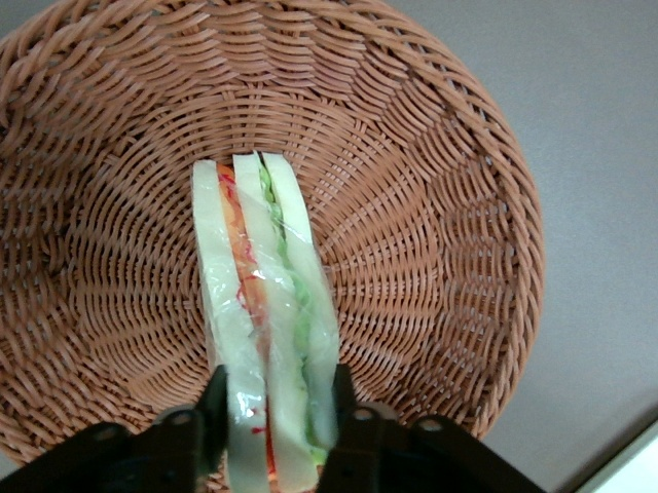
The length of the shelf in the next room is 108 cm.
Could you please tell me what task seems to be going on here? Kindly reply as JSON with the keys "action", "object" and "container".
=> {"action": "picking up or placing", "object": "wrapped sandwich", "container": "wicker basket"}
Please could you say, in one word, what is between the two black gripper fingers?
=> Sandwich
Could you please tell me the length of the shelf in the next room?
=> The shelf in the next room is 108 cm long.
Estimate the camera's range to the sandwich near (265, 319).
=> That's 149 millimeters.
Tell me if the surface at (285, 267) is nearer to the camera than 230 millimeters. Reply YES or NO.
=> YES.
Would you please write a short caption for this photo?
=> Gripper holding a sandwich over a wicker basket
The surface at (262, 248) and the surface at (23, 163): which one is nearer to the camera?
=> The surface at (262, 248) is closer.
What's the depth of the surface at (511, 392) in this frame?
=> The surface at (511, 392) sits about 210 millimeters away.
